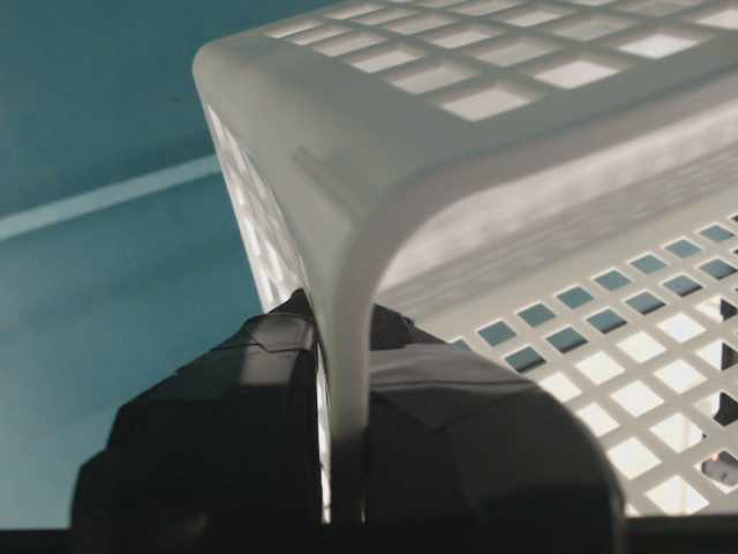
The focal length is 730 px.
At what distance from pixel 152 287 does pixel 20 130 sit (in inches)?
5.44

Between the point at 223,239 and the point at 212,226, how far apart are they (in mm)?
13

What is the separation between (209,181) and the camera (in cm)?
51.8

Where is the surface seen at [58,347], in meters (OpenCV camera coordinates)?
(-0.208, 0.053, 0.512)

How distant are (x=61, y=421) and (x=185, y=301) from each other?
0.12 metres

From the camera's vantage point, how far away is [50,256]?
0.49 m

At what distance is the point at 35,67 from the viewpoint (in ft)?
1.47

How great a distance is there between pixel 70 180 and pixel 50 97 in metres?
0.05

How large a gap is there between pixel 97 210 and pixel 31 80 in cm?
9.2

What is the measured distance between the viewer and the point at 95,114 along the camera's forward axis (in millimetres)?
471

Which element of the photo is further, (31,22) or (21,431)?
(21,431)

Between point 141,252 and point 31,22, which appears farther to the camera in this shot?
point 141,252

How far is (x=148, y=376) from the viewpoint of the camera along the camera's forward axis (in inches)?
21.69

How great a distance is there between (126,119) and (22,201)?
0.277 feet

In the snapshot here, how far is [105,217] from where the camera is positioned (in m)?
0.50

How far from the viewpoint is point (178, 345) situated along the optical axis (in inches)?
21.73

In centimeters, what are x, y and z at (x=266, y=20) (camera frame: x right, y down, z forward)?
(-6.0, -17.1, 49.6)

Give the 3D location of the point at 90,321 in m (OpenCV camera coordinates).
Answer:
(-0.187, 0.034, 0.516)

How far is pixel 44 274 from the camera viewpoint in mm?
491

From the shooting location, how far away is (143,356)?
54.4 centimetres

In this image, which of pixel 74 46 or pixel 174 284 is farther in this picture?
pixel 174 284
